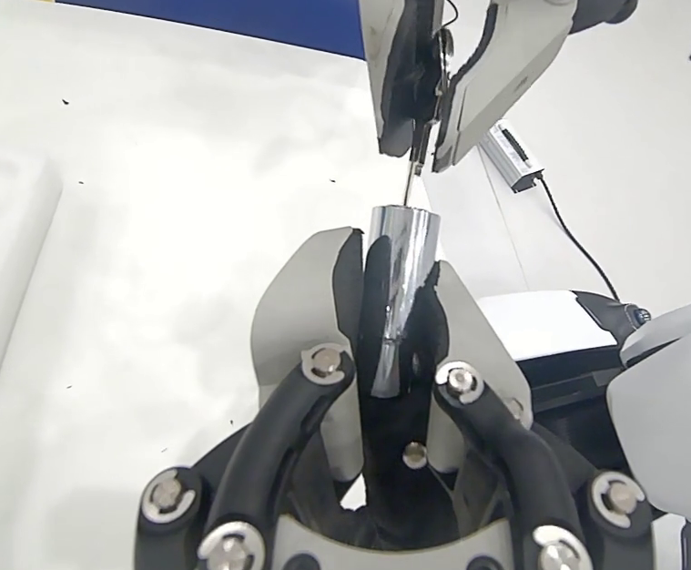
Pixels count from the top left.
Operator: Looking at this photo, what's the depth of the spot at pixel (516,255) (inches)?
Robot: Approx. 55.1 in
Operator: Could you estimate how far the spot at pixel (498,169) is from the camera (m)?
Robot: Approx. 1.545 m
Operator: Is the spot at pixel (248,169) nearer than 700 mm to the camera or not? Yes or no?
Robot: Yes
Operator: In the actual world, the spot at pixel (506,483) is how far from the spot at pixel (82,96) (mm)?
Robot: Approx. 495 mm
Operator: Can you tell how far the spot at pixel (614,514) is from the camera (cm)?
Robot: Approx. 6.5 cm
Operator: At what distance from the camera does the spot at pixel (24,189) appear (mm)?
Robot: Approx. 329 mm
